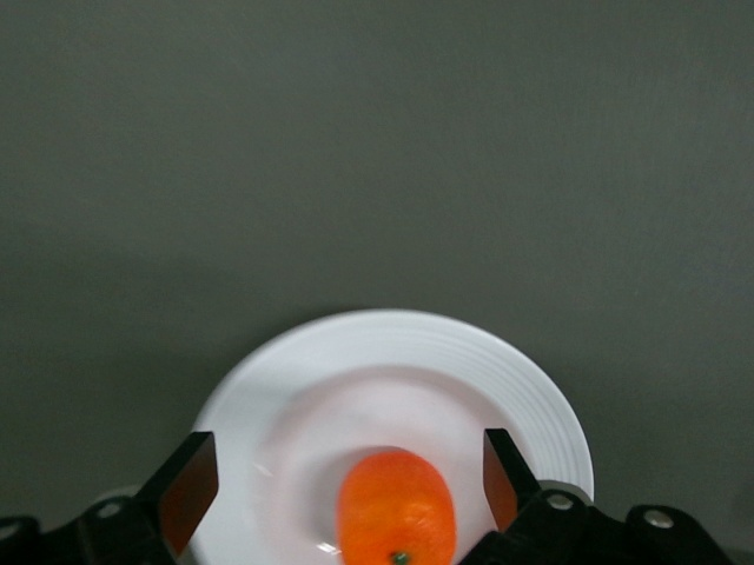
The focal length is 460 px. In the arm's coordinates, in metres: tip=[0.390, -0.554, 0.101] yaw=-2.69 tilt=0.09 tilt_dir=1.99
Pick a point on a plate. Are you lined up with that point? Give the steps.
Plate: pixel (351, 385)
Where the gripper would land: (361, 375)
Error right in the image ≈ -0.007 m
Error up in the image ≈ -0.009 m
Image right, in the arm's axes = (cos(yaw), sin(yaw)) = (cos(-2.69), sin(-2.69)) = (-0.900, -0.436)
Image up, in the arm's axes = (-sin(yaw), cos(yaw)) = (0.436, -0.900)
Move = error right · image right + error up · image up = -0.007 · (-0.900, -0.436) + (-0.009) · (0.436, -0.900) = (0.002, 0.011) m
Goal = tip + move = (0.390, -0.554) + (0.002, 0.011) = (0.392, -0.543) m
Length of the move = √(0.002² + 0.011²) = 0.011 m
Lined up (within 0.02 m)? 0.011 < 0.02, so yes
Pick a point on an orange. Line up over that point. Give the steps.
Orange: pixel (396, 520)
Where the gripper would land: (361, 375)
Error right in the image ≈ 0.016 m
Error up in the image ≈ -0.054 m
Image right, in the arm's axes = (cos(yaw), sin(yaw)) = (cos(-2.69), sin(-2.69)) = (-0.900, -0.436)
Image up, in the arm's axes = (-sin(yaw), cos(yaw)) = (0.436, -0.900)
Move = error right · image right + error up · image up = 0.016 · (-0.900, -0.436) + (-0.054) · (0.436, -0.900) = (-0.038, 0.042) m
Goal = tip + move = (0.390, -0.554) + (-0.038, 0.042) = (0.352, -0.512) m
Length of the move = √((-0.038)² + 0.042²) = 0.057 m
Lined up to begin with (within 0.02 m)? 0.057 ≥ 0.02, so no
